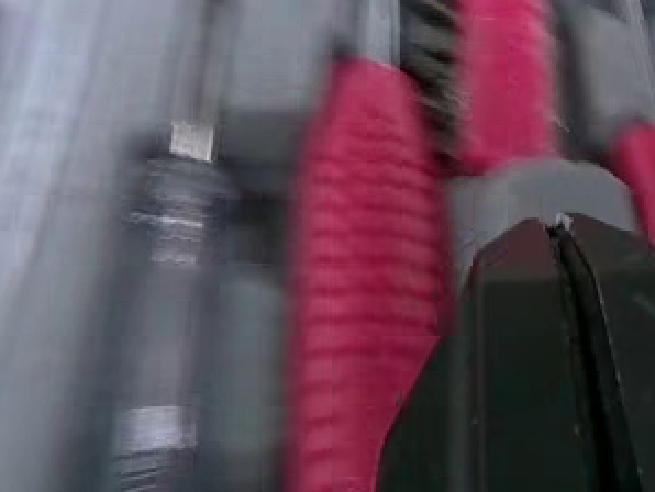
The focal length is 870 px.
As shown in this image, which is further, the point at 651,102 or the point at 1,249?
the point at 651,102

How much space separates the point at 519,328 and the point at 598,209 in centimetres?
6.5

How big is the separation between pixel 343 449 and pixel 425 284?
2.7cm

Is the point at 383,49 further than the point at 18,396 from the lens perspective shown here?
Yes

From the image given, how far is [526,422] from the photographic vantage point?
0.06m

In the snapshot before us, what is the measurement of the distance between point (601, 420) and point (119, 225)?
80 millimetres

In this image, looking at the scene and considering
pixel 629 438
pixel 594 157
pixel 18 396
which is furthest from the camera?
pixel 594 157

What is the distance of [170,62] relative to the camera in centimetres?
13.9

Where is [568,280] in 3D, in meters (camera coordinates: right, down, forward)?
(0.022, 0.003, 0.076)

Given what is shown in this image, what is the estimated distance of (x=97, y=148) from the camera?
0.423 ft

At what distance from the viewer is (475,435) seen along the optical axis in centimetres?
6.2

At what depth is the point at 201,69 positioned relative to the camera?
0.14 meters

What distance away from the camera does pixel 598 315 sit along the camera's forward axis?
68 mm

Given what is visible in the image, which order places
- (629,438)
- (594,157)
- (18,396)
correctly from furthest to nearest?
(594,157)
(18,396)
(629,438)

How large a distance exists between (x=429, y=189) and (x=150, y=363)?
0.149ft

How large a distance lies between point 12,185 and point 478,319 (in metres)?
0.07

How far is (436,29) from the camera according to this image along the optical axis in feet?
0.49

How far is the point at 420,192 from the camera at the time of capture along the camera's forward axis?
12.7cm

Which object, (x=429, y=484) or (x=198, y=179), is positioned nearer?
(x=429, y=484)

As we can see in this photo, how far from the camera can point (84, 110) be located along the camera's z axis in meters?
0.13

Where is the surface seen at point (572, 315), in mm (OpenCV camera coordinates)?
(20, 6, 71)

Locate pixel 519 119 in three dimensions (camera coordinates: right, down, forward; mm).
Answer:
(31, -20, 136)
